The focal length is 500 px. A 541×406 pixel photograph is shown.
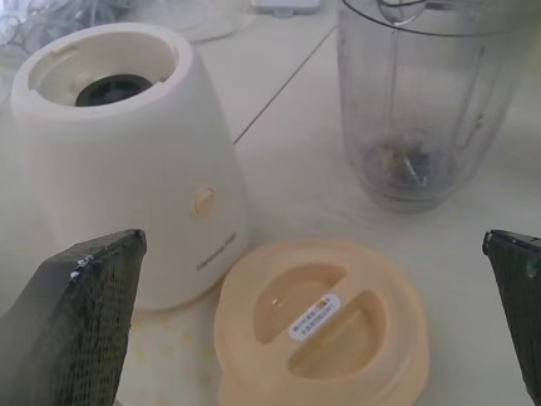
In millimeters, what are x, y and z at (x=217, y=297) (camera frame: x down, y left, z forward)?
(61, 35, 320)

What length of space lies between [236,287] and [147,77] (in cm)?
13.7

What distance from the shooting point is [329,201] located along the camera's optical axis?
38.6cm

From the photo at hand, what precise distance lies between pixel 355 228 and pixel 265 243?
0.07m

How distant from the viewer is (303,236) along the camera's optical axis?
1.184 feet

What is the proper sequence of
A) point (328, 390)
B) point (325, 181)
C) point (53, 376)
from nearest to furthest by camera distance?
point (53, 376) → point (328, 390) → point (325, 181)

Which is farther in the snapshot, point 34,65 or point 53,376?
point 34,65

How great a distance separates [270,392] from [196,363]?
0.06 m

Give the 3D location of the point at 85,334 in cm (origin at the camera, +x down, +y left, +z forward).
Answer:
(1.8, 2.6, 6.8)

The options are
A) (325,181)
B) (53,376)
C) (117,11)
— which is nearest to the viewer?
(53,376)

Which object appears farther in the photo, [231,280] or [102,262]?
[231,280]

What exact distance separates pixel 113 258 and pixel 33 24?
55.7cm

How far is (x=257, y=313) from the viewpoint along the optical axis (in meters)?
0.29

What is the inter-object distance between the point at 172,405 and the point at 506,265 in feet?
0.75

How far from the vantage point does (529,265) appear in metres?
0.08

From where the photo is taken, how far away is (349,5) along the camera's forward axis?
0.880 feet

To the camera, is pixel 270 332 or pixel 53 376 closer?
pixel 53 376

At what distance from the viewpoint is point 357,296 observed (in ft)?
0.96

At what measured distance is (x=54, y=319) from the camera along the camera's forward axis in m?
0.06

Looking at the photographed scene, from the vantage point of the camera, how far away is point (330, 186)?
39.8cm

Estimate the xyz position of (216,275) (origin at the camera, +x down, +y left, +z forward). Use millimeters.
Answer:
(47, 35, 318)

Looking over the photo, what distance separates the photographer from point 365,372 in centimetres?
25.7

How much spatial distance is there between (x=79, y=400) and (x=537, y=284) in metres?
0.07
